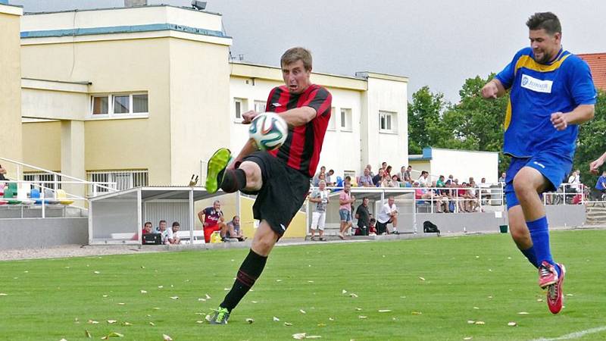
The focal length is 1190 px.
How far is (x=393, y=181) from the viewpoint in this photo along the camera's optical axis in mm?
45844

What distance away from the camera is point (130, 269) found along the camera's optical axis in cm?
1984

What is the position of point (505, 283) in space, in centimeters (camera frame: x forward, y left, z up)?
(1402, -239, -133)

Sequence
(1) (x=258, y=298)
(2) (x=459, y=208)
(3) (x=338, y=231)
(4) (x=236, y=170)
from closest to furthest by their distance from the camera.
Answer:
(4) (x=236, y=170) < (1) (x=258, y=298) < (3) (x=338, y=231) < (2) (x=459, y=208)

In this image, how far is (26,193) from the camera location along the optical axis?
3347 centimetres

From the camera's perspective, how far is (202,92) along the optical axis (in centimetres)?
4681

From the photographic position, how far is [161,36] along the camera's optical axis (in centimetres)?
4525

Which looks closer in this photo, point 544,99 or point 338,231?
point 544,99

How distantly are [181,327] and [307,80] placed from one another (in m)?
2.21

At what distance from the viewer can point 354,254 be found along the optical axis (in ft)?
80.7

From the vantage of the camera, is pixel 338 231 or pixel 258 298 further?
pixel 338 231

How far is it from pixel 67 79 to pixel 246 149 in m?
38.2

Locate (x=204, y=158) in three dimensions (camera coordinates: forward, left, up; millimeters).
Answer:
(47156, 3916, 465)

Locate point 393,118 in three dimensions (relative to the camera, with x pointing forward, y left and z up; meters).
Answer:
(61.06, -4.64, 2.66)

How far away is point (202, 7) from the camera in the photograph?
4788cm

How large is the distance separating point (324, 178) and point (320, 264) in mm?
20285

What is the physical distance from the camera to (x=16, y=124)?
39.2m

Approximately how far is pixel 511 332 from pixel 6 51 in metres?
33.0

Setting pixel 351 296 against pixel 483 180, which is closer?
pixel 351 296

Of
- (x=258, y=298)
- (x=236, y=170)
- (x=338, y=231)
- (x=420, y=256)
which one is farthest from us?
(x=338, y=231)

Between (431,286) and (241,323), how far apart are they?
15.9 ft

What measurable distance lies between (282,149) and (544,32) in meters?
2.30

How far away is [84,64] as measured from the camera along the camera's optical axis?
46.1 metres
